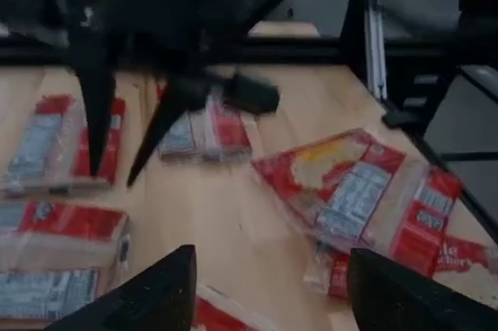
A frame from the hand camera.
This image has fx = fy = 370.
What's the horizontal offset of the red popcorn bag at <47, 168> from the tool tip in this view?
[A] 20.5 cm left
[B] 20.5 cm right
A
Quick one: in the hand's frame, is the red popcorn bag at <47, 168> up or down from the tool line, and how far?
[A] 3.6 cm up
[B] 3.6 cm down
B
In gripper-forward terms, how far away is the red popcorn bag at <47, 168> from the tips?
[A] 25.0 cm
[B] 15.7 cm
A
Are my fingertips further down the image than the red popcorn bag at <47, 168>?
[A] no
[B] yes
B
